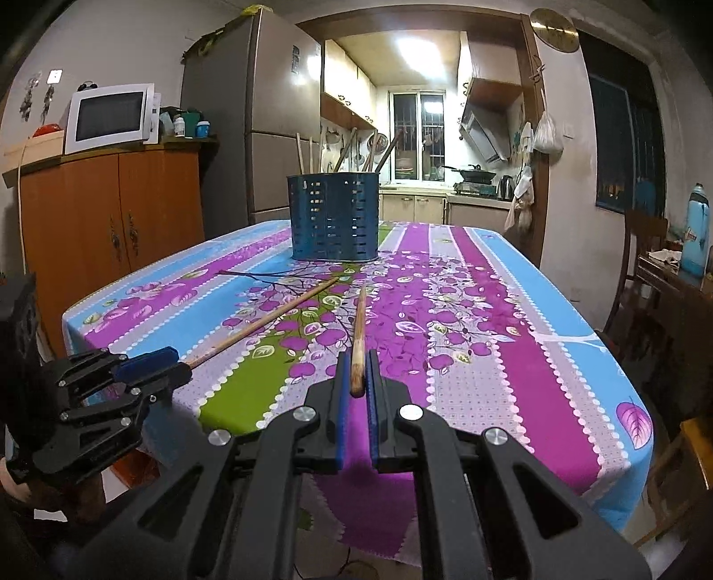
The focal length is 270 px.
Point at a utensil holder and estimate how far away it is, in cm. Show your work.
Position in the image: (333, 208)
Edges: (290, 217), (378, 217)
Size in the image = 378 - 290 = 88 px
Real size ≈ 14.0 cm
Distance = focal length * real size / size in the image = 270 * 14.0 / 88 = 43.0 cm
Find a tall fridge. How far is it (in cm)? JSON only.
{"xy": [253, 83], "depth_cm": 81.7}
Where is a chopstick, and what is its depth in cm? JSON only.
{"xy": [196, 361], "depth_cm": 18.7}
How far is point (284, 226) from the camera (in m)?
0.782
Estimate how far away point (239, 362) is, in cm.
19.6
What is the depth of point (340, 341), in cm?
22.5
